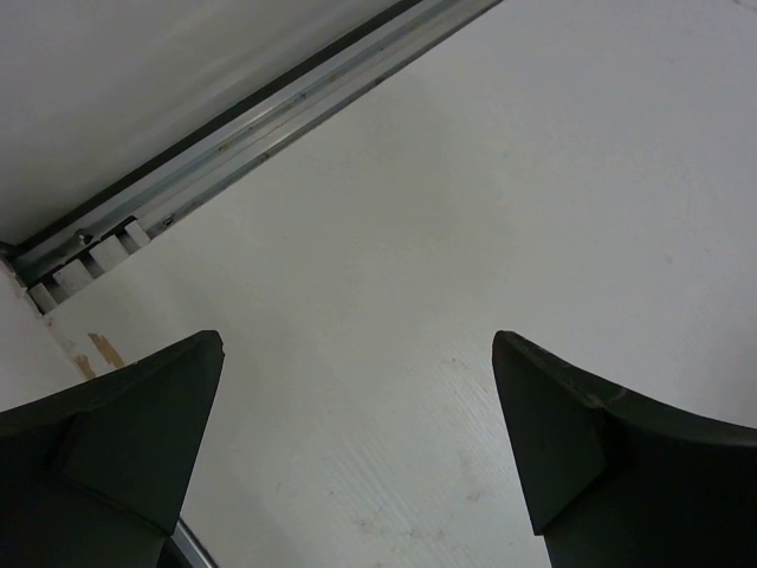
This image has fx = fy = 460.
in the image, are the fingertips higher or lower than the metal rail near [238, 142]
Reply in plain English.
The fingertips are lower in the image.
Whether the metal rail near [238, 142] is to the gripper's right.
No
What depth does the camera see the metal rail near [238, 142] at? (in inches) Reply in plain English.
Maybe 13.6 inches.
